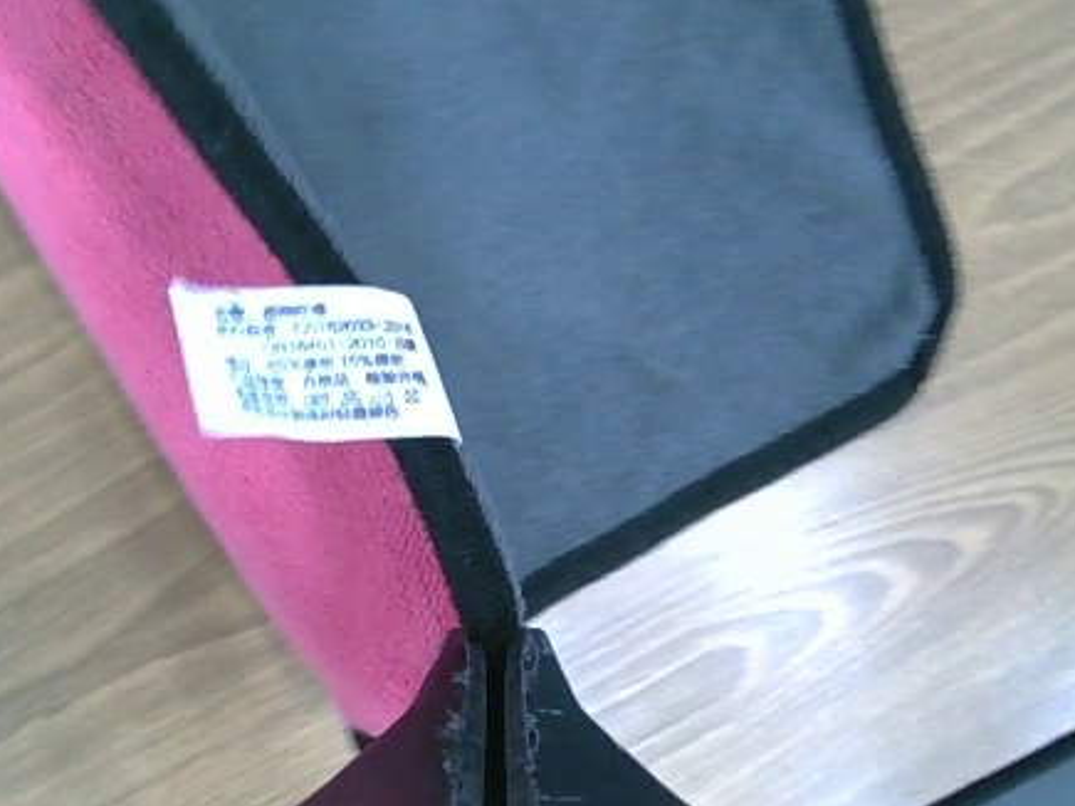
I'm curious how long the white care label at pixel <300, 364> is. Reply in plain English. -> The overall length of the white care label at pixel <300, 364> works out to 3.8 cm.
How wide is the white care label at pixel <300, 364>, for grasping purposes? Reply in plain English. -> To grasp the white care label at pixel <300, 364>, the gripper must open about 2.2 cm.
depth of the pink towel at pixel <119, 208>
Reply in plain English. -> Along the camera's viewing axis, the pink towel at pixel <119, 208> is 19.2 cm out.
